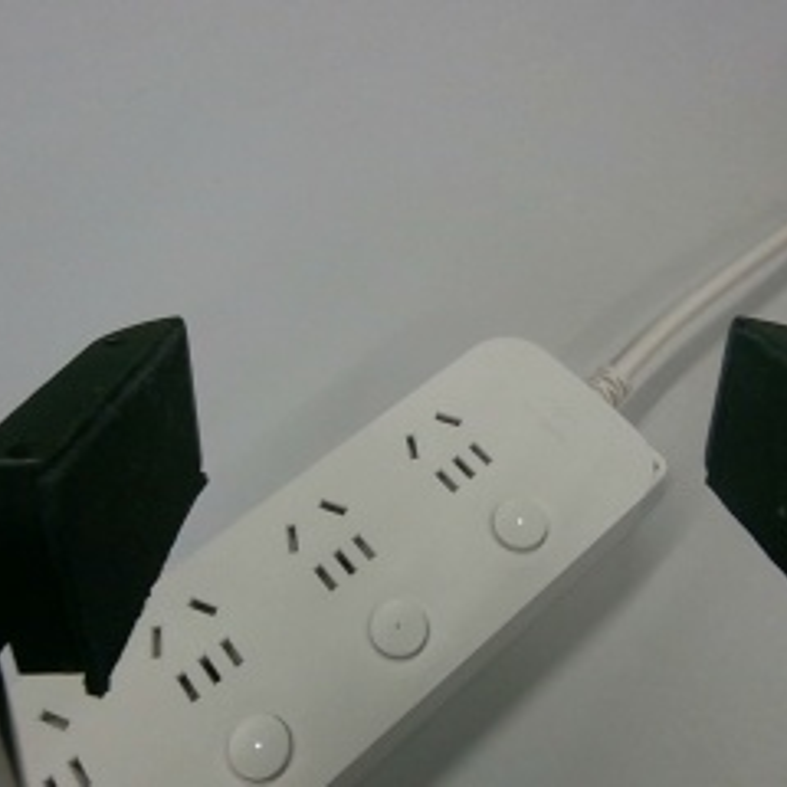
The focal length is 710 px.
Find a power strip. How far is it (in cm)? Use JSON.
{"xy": [322, 624], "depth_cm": 18.1}
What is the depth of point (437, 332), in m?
0.266
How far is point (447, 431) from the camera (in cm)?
21.0
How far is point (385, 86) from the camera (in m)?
0.346
